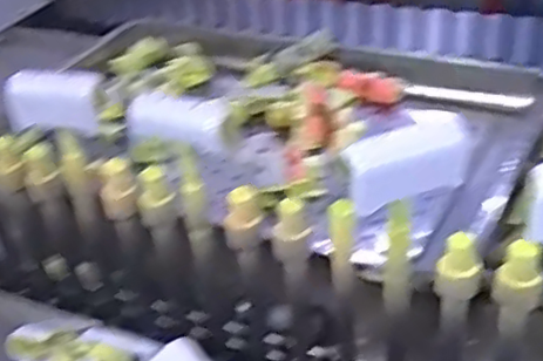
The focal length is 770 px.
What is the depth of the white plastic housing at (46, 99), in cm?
57.2
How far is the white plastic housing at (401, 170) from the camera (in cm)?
46.8
